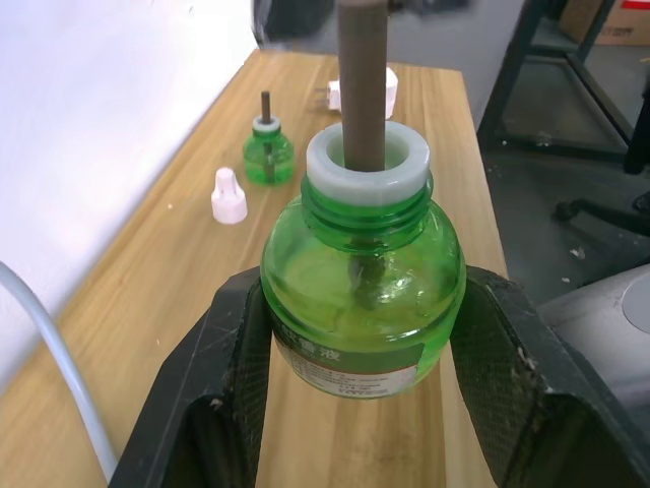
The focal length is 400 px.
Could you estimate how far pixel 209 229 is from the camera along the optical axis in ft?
1.03

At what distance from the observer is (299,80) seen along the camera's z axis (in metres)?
0.51

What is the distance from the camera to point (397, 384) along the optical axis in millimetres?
82

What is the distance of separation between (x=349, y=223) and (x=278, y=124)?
0.933ft

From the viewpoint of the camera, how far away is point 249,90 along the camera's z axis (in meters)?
0.48

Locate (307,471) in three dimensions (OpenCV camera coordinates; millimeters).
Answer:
(-8, 111, 194)

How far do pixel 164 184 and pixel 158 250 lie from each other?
82mm

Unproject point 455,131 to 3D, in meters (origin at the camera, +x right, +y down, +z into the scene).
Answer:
(0.144, -0.121, 0.438)

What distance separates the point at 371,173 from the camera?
0.07 meters

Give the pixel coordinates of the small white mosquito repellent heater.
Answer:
(391,93)

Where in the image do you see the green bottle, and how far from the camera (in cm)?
[361,295], 7.1 cm

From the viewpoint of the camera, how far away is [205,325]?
7.0cm

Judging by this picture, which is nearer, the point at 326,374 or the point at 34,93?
the point at 326,374

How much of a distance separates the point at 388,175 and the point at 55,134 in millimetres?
259

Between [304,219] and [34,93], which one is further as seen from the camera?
[34,93]

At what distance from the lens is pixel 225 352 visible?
0.06 m

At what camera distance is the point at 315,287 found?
73 mm

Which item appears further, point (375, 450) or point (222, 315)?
point (375, 450)

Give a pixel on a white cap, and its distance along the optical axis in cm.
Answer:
(229, 196), 30.5 cm

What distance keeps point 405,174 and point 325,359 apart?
0.123ft
